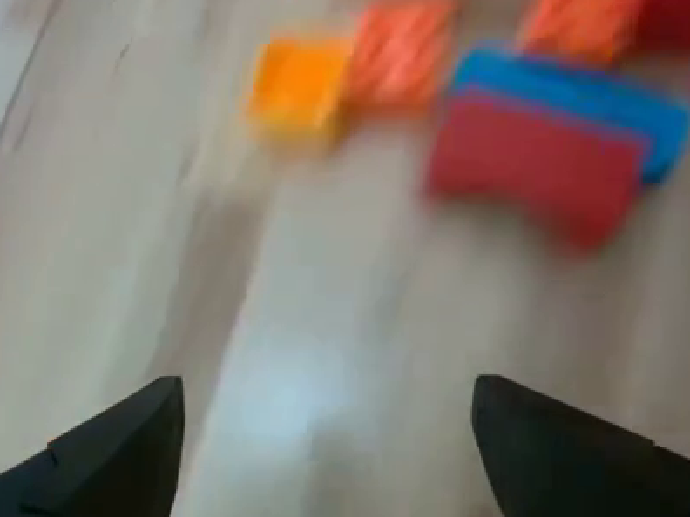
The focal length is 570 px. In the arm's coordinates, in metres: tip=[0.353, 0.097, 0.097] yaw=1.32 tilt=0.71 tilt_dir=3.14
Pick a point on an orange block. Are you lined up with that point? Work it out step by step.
Orange block: pixel (581, 21)
Spot straight below the gripper: (360, 446)
Gap right in the image ~ 0.083 m
Gap up in the image ~ 0.133 m
Image right, in the arm's axes = (cos(yaw), sin(yaw)) = (cos(1.32), sin(1.32)) = (0.248, 0.969)
Image up, in the arm's axes = (-sin(yaw), cos(yaw)) = (-0.969, 0.248)
Move = gap right * image right + gap up * image up = 0.083 * (0.248, 0.969) + 0.133 * (-0.969, 0.248) = (-0.108, 0.113) m
Goal = tip + move = (0.353, 0.097) + (-0.108, 0.113) = (0.245, 0.210) m
Distance to move = sqrt((-0.108)**2 + 0.113**2) = 0.156 m
Lined up (within 0.02 m)? 0.156 >= 0.02, so no
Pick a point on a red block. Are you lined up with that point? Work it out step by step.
Red block: pixel (551, 162)
Spot straight below the gripper: (360, 446)
Gap right in the image ~ 0.064 m
Gap up in the image ~ 0.078 m
Image right, in the arm's axes = (cos(yaw), sin(yaw)) = (cos(1.32), sin(1.32)) = (0.248, 0.969)
Image up, in the arm's axes = (-sin(yaw), cos(yaw)) = (-0.969, 0.248)
Move = gap right * image right + gap up * image up = 0.064 * (0.248, 0.969) + 0.078 * (-0.969, 0.248) = (-0.060, 0.081) m
Goal = tip + move = (0.353, 0.097) + (-0.060, 0.081) = (0.293, 0.178) m
Distance to move = sqrt((-0.060)**2 + 0.081**2) = 0.101 m
Lined up (within 0.02 m)? 0.101 >= 0.02, so no
